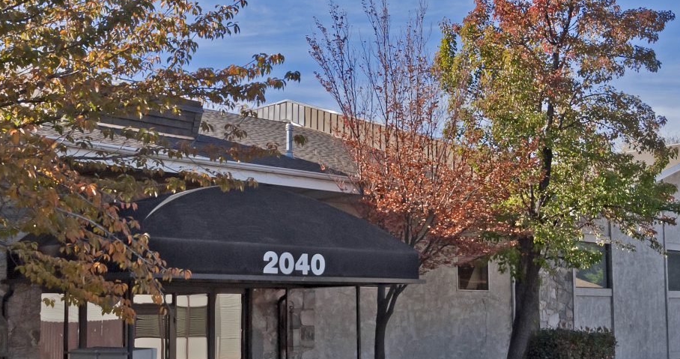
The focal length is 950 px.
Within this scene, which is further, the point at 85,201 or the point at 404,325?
the point at 404,325

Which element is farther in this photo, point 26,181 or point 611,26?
point 611,26

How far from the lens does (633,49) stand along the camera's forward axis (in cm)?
1590

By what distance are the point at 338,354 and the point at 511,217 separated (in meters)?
3.69

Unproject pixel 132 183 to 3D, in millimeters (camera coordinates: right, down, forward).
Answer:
(-2009, 48, 9340)

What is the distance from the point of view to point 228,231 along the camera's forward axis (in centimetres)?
1122

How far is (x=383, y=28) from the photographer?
591 inches

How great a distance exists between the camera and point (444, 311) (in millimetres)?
17859

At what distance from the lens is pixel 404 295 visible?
17.0 metres

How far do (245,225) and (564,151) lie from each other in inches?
244

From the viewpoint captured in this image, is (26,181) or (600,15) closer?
(26,181)

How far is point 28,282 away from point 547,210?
801 cm

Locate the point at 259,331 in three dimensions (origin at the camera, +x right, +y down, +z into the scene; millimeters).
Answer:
(-1285, 2434, 15128)

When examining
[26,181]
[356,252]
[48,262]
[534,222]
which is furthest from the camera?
[534,222]

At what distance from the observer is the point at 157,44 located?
404 inches

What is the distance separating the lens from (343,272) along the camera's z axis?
39.9 ft

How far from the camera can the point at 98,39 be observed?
9408 mm

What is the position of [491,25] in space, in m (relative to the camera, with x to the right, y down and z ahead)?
(2.56, -2.58, 15.97)

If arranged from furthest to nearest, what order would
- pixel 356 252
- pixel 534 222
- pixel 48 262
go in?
pixel 534 222, pixel 356 252, pixel 48 262

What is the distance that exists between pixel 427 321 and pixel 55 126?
32.8 feet

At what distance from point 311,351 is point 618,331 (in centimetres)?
928

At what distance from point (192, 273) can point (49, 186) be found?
3.03 meters

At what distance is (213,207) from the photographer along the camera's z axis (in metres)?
11.6
